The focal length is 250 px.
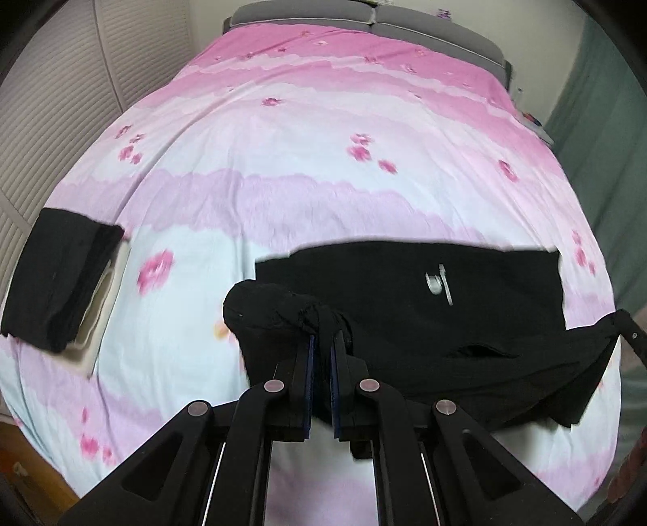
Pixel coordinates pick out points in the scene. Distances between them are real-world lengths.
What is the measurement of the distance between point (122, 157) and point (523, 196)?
36.45 inches

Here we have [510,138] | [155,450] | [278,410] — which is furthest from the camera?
[510,138]

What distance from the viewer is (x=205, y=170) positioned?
37.9cm

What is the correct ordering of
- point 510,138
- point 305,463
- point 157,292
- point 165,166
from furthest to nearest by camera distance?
point 510,138 → point 165,166 → point 157,292 → point 305,463

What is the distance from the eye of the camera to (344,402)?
0.07 m

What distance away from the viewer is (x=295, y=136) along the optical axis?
1.320 feet

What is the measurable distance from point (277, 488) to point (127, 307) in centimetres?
31.0

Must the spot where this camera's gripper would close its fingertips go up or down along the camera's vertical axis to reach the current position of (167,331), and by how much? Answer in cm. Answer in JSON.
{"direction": "down", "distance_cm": 3.5}

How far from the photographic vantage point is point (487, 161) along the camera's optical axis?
430mm

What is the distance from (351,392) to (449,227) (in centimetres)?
35.1

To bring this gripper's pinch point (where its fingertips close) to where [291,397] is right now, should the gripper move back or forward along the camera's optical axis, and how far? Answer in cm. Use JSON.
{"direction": "back", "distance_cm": 5.4}

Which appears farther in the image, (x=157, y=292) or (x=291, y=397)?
(x=157, y=292)

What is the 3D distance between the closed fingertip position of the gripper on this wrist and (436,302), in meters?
0.22

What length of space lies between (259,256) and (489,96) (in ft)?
3.62

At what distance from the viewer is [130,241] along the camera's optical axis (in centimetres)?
33.8

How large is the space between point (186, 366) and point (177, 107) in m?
0.70

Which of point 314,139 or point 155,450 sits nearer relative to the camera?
point 155,450

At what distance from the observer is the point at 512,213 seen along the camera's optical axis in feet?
1.20

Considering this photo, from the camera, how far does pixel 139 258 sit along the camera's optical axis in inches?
12.19

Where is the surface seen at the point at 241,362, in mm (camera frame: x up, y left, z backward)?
(-100, 92, -267)

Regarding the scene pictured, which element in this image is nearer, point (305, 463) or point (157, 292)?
point (305, 463)

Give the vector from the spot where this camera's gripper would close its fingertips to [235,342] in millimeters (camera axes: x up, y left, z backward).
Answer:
(-44, 100, -144)

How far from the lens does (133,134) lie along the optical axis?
44.2 centimetres

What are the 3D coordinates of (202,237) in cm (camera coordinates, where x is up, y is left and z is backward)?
(5.4, 16.7, -32.3)

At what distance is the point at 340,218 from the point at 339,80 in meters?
0.54

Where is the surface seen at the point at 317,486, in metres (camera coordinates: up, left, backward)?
(-0.240, 0.004, -0.208)

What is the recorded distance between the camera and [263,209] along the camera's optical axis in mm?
342
